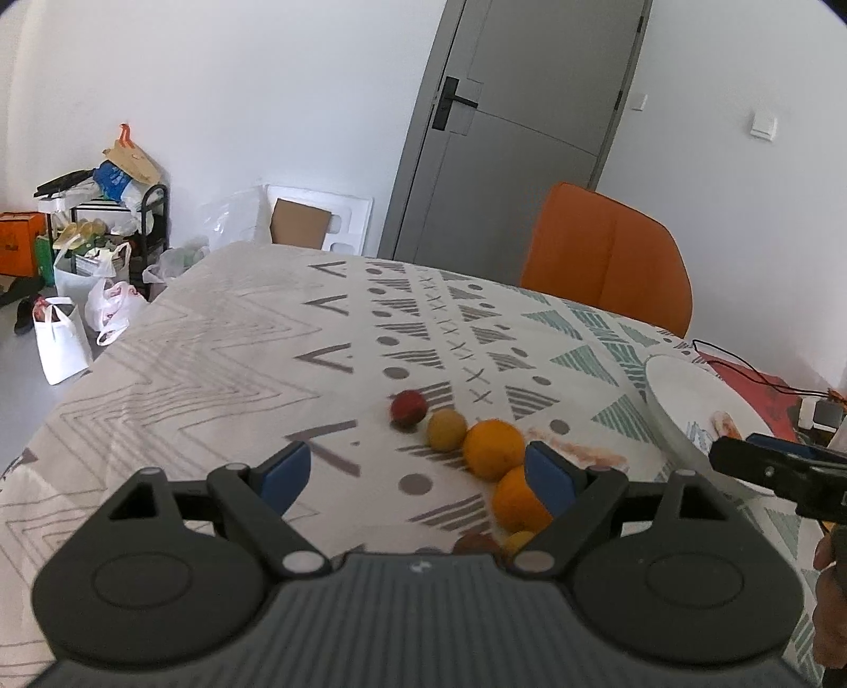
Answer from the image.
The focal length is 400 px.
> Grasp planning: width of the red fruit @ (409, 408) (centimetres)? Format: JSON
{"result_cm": 2.5}
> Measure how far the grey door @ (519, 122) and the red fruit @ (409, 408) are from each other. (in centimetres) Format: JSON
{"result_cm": 159.5}
